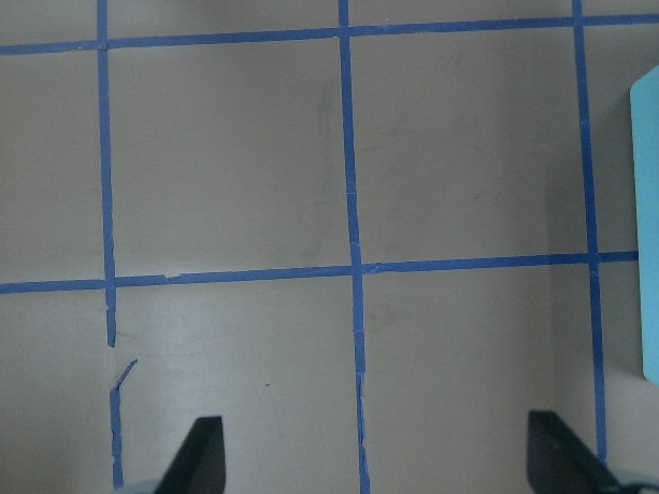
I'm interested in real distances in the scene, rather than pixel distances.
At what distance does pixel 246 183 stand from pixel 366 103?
0.144m

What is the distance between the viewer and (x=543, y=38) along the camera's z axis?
19.51 inches

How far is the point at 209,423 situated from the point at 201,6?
1.550 feet

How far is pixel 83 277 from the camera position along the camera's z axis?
502mm

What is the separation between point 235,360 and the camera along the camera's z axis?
1.643 feet

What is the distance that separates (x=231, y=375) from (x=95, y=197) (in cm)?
22.4

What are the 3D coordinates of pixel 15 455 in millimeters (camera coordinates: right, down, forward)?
(-315, 210, 504)

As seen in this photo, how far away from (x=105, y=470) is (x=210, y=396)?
0.422ft

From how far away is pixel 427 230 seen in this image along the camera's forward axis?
0.498 meters

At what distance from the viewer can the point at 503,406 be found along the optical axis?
19.59 inches

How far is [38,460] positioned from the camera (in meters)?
0.504

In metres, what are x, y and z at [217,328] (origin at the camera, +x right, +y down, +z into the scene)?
(-0.112, 0.082, 0.501)

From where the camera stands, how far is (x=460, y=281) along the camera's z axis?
19.60 inches

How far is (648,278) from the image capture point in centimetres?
47.6

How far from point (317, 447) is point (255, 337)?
126mm

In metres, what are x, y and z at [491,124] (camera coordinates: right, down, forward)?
(0.164, -0.124, 0.497)

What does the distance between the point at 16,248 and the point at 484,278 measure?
47.0 cm

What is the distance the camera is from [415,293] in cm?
49.8
